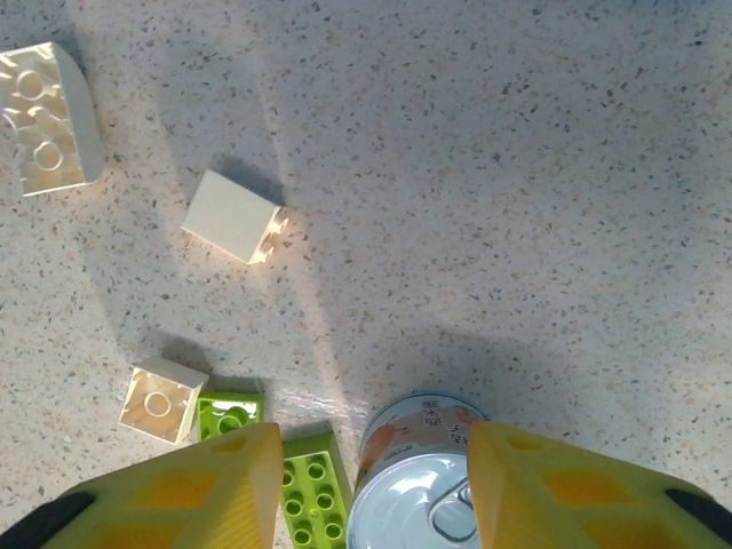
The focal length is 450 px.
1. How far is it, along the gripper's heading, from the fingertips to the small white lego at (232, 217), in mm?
~133 mm
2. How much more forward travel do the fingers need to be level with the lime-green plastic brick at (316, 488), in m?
~0.084 m
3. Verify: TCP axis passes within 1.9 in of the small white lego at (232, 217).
no
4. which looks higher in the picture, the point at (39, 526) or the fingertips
the fingertips
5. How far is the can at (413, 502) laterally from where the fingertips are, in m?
right 0.016 m
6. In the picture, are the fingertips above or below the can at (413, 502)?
above
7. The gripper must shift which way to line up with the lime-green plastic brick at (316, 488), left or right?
left
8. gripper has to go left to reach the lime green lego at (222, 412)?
yes
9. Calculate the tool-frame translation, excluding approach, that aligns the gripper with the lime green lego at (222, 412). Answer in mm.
left 76 mm; down 90 mm
